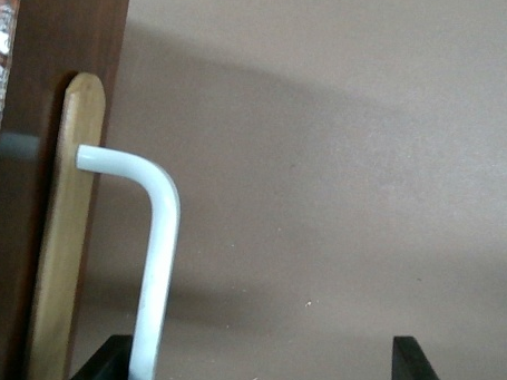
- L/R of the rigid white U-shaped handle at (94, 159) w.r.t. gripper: left
